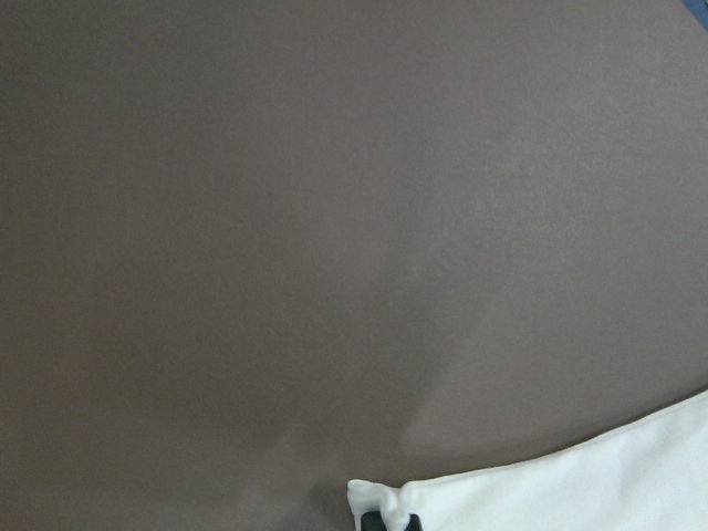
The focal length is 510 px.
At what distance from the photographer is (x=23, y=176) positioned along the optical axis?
0.469 ft

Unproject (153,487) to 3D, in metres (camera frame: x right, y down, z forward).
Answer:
(-0.058, 0.063, 0.149)

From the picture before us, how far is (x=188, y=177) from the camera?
0.503 feet

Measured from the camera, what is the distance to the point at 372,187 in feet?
0.554

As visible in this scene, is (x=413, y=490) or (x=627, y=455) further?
(x=627, y=455)

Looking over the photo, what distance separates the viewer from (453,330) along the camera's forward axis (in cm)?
17.4

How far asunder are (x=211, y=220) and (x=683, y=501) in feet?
0.666

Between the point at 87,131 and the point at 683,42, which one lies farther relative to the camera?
the point at 683,42

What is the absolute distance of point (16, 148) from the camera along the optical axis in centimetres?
14.3

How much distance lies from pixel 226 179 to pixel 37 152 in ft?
0.171

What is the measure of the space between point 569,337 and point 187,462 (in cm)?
13.6

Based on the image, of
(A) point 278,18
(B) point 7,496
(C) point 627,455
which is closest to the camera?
(B) point 7,496

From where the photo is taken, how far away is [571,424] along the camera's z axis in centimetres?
18.6

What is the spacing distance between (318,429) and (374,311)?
41 mm

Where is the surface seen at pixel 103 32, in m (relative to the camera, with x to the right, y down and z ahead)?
(-0.073, -0.069, 0.150)

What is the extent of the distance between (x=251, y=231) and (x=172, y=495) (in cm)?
8.1

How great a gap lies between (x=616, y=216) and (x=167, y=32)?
0.169m

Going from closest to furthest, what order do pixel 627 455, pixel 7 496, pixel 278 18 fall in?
pixel 7 496 < pixel 278 18 < pixel 627 455

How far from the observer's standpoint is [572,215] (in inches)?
7.48

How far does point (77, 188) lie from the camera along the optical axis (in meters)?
0.147

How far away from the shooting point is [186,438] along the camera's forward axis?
5.98 inches

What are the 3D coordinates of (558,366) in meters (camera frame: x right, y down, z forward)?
(0.073, 0.035, 0.185)

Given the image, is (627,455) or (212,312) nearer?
(212,312)
